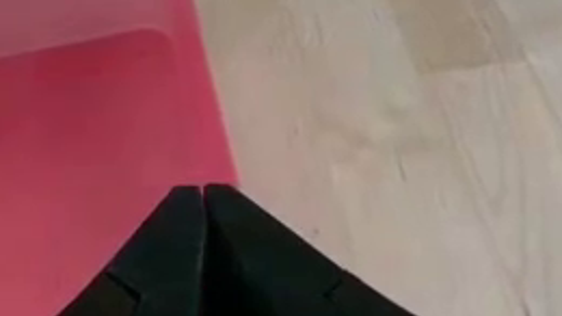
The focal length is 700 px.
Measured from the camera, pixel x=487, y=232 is 28 centimeters away.
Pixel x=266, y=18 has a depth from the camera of 34 centimeters.
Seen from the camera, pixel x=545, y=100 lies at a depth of 32 centimeters.
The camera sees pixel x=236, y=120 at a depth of 31 centimeters.
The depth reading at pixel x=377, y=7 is 35 centimeters.
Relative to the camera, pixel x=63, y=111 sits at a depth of 31 centimeters.
